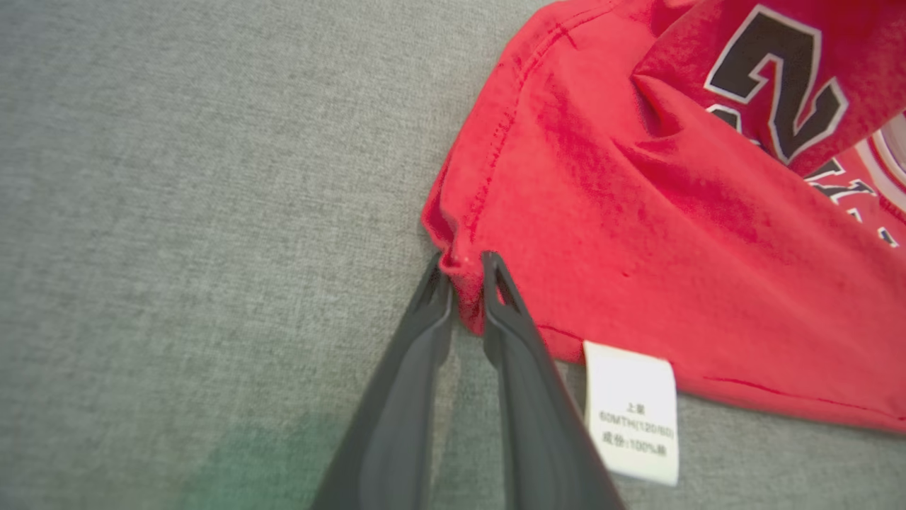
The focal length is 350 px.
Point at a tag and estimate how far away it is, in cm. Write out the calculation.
Location: (633, 411)
Opposite edges: (630, 351), (632, 477)
Size in the image = √((632 − 630)² + (477 − 351)²) = 126 px
Physical size ≈ 3.3 cm
Depth = focal length × physical size ÷ size in the image = 350 × 3.3 ÷ 126 = 9.2 cm
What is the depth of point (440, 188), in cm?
11.4
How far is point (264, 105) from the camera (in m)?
0.113
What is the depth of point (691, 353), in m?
0.113
